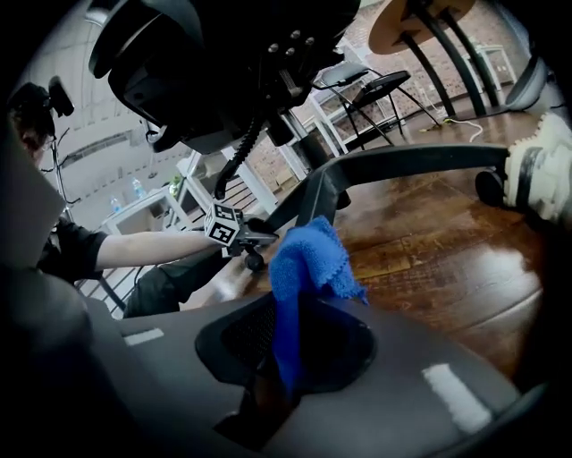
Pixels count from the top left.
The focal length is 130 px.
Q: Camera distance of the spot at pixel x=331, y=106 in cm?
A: Depth: 194 centimeters.
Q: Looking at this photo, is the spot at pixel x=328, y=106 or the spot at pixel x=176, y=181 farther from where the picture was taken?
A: It's the spot at pixel x=328, y=106.
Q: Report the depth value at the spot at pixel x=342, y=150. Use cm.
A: Its depth is about 212 centimeters.
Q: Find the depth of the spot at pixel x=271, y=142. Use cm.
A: The depth is 275 centimeters.
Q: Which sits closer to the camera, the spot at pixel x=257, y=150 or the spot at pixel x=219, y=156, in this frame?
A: That would be the spot at pixel x=219, y=156.
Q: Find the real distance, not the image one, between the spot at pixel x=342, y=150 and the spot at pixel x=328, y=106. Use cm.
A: I get 90 centimeters.
